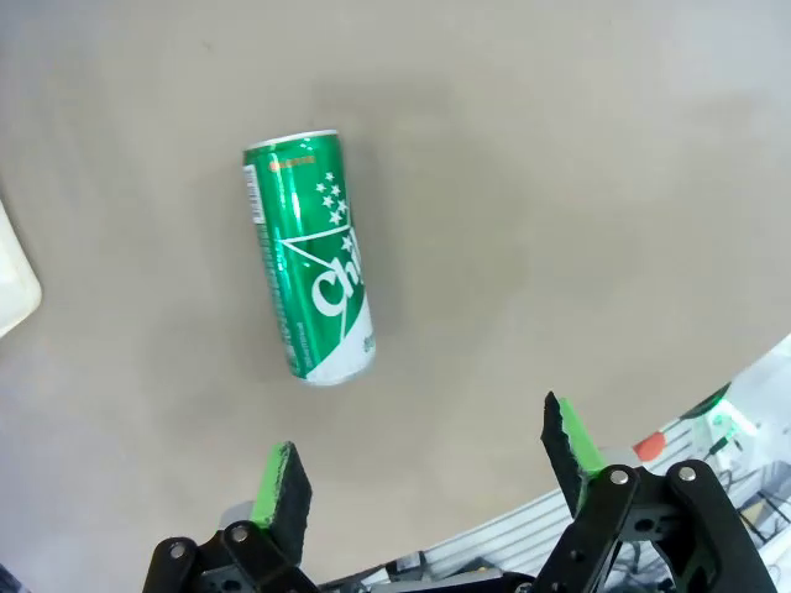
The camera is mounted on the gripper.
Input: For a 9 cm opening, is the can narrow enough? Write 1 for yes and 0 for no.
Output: 1
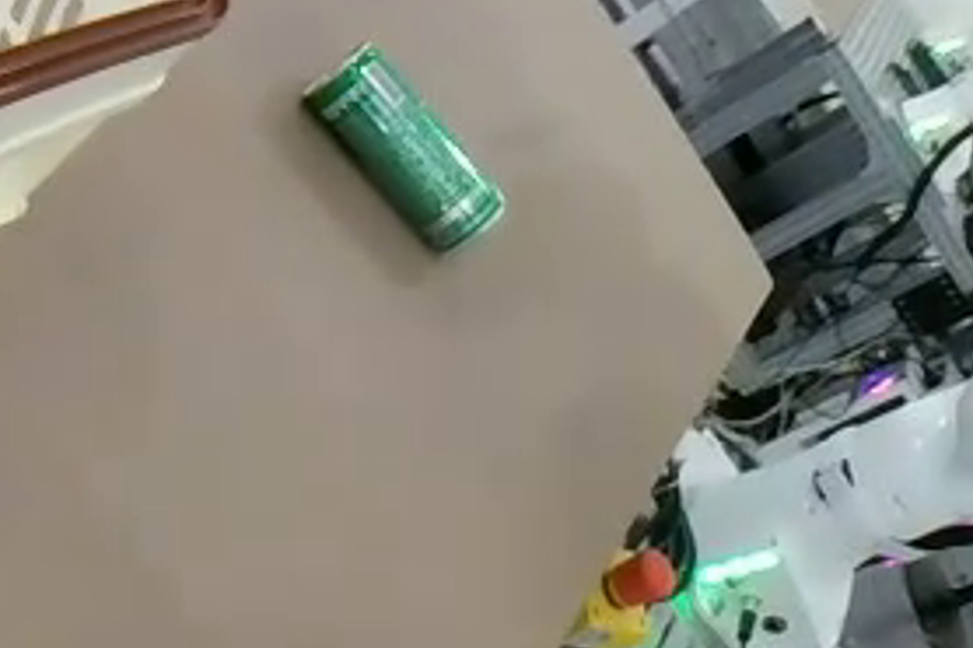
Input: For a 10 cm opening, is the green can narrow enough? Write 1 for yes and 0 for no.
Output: 1
